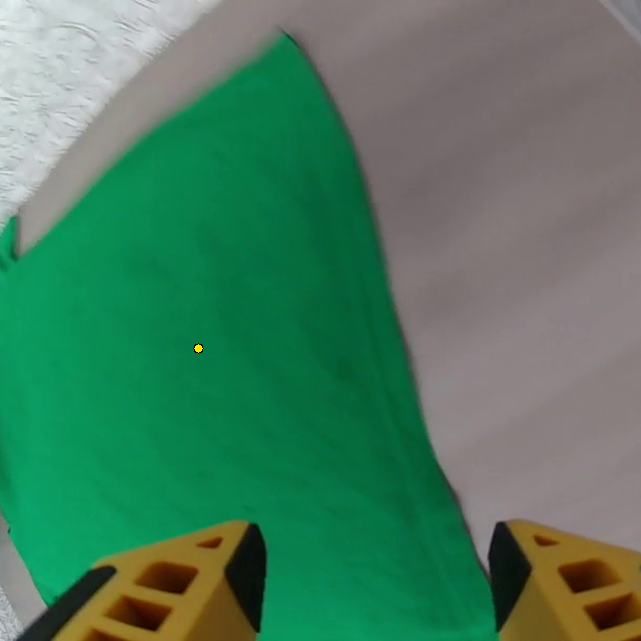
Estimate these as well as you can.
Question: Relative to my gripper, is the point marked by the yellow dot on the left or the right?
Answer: left

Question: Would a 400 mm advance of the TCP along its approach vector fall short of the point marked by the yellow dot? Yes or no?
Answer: no

